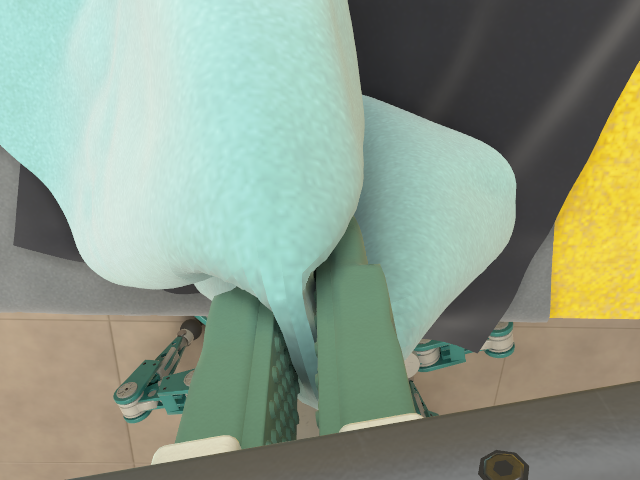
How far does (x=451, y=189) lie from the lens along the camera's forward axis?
0.216 meters

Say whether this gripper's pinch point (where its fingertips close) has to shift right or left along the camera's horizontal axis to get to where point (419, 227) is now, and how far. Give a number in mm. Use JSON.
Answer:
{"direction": "right", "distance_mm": 35}

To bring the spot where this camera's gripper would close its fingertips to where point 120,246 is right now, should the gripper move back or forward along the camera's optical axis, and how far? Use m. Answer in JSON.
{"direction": "forward", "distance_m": 0.038}

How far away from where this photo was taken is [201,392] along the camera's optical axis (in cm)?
9.6

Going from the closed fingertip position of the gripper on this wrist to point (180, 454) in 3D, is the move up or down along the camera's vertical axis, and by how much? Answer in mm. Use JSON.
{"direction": "down", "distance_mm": 27}

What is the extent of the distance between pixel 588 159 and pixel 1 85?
12.80 inches

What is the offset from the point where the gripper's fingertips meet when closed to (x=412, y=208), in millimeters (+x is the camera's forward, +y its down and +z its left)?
(41, -14, -34)

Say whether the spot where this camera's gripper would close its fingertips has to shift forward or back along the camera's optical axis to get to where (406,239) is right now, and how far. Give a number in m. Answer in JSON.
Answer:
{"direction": "forward", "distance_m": 0.026}

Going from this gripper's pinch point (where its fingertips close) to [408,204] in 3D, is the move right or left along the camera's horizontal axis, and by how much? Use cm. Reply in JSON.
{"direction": "right", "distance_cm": 3.3}

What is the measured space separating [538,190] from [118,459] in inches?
56.77

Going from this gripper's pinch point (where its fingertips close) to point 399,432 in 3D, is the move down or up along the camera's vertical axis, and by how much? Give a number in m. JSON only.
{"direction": "down", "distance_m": 0.018}

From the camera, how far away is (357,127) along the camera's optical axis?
15.2 cm

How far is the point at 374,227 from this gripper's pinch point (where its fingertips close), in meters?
0.042

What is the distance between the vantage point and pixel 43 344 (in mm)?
1306

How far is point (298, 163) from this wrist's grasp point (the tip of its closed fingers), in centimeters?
3.8

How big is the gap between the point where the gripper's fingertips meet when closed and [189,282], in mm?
48

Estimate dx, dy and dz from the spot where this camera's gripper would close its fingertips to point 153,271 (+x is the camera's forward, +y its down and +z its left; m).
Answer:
(0.017, 0.006, 0.046)

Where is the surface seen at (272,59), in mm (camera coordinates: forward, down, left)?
(132, -41, 11)

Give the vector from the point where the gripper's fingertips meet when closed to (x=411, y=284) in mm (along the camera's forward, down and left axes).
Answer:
(8, 9, -29)

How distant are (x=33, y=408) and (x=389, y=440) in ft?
5.102
